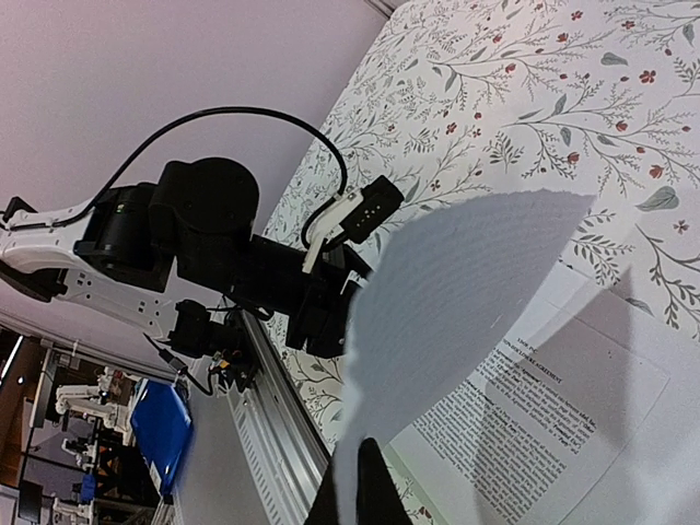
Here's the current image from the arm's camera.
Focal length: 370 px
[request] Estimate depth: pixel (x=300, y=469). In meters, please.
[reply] I'd say 0.398 meters.
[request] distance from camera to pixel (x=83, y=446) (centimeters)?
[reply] It's roughly 276.7 centimeters from the lens.
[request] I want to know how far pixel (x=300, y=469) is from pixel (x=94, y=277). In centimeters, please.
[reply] Roughly 37.3 centimeters.
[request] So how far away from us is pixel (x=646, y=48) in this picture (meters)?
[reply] The depth is 0.229 meters.
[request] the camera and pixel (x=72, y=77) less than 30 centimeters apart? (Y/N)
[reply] N
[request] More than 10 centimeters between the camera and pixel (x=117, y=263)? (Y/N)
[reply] Y
